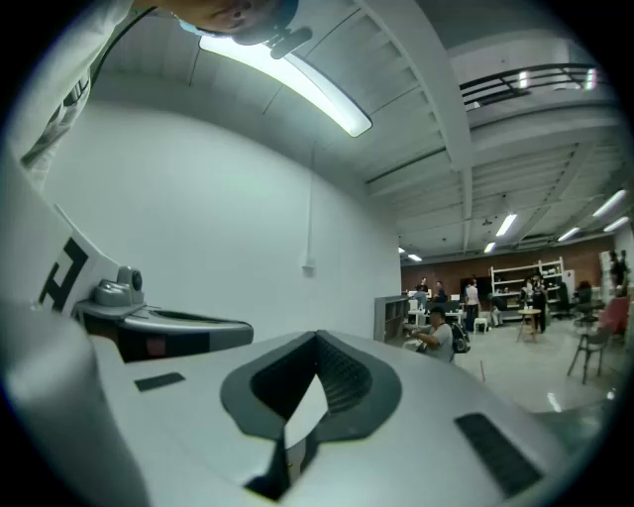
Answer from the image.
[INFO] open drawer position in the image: not visible
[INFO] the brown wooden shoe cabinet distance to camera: no brown wooden shoe cabinet in this image
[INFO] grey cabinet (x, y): x=391, y=318
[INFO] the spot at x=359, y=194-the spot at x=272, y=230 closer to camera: the spot at x=272, y=230
